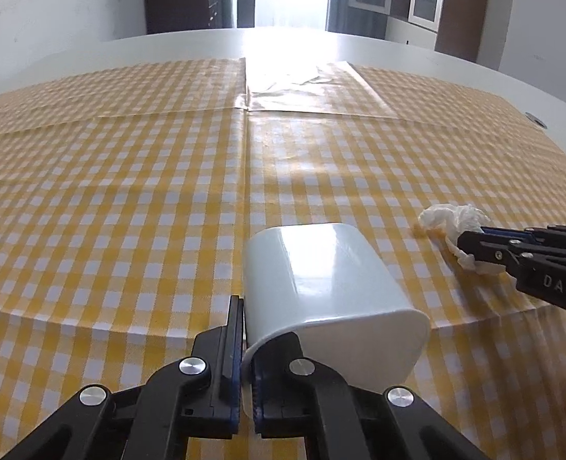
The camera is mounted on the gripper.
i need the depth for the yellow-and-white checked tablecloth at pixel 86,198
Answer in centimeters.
Around 22.1 cm.
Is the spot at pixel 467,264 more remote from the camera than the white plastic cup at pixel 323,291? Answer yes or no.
Yes.
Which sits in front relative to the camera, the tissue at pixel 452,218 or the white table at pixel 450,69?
The tissue.
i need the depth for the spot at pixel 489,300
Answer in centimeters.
Around 18.2 cm.
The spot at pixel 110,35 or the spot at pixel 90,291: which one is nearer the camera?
The spot at pixel 90,291.
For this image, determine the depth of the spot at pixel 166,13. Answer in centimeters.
Around 169.5 cm.
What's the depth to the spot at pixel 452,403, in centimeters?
Around 13.3 cm.
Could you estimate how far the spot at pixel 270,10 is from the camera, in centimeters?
Around 273.3 cm.
